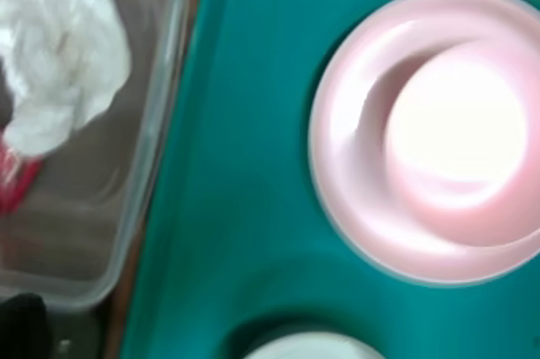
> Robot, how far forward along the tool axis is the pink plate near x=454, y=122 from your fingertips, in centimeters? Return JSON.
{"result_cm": 24.0}
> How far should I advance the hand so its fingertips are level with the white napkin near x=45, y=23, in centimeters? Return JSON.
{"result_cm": 19.6}
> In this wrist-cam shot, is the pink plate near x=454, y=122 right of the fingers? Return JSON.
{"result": true}
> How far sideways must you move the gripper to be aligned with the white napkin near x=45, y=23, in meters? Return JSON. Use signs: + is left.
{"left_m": 0.132}
